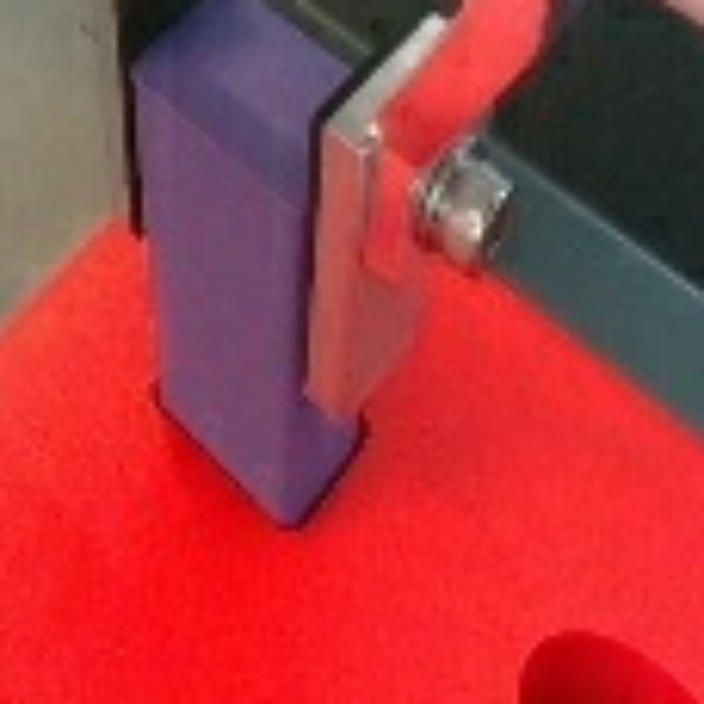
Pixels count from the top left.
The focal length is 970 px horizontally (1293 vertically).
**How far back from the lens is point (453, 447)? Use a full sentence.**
The distance from the camera to point (453, 447) comes out to 175 mm.

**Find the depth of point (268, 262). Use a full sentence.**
From the viewpoint of this photo, point (268, 262) is 133 mm away.

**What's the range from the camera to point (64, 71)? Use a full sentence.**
The image puts point (64, 71) at a depth of 283 mm.

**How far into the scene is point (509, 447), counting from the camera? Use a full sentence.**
From the lens, point (509, 447) is about 177 mm away.

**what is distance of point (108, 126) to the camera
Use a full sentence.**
The distance from the camera to point (108, 126) is 142 mm.

